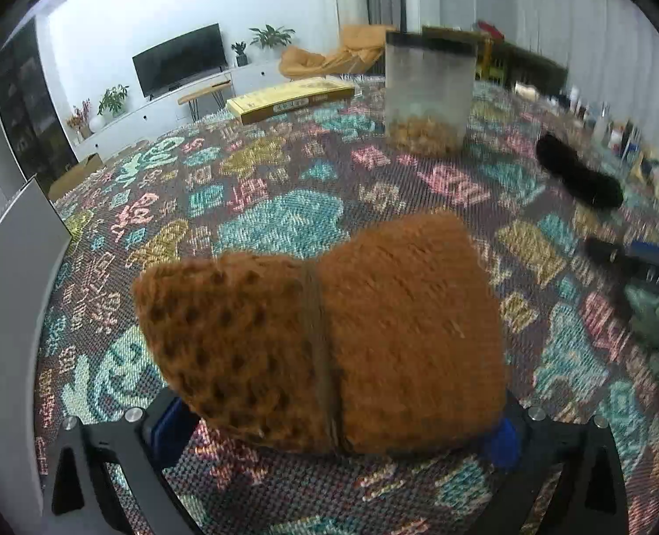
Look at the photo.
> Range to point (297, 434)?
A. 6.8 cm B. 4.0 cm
A
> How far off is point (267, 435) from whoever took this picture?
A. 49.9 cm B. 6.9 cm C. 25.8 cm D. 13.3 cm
B
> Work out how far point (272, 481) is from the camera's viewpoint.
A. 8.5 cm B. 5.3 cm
A
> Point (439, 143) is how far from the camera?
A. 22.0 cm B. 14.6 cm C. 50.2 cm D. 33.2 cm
A
